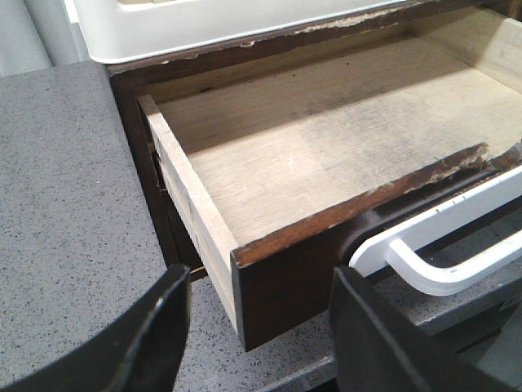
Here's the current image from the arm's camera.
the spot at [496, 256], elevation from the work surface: 16.0 cm.
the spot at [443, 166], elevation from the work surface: 18.8 cm.
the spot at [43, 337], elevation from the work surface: 0.0 cm.
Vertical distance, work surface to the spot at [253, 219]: 11.6 cm.
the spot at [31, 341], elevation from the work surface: 0.0 cm.
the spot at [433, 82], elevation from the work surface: 11.8 cm.
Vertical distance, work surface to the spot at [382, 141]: 11.6 cm.
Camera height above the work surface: 31.4 cm.
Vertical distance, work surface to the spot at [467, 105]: 11.6 cm.
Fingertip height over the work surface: 21.1 cm.
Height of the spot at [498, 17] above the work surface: 16.6 cm.
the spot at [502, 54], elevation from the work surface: 13.9 cm.
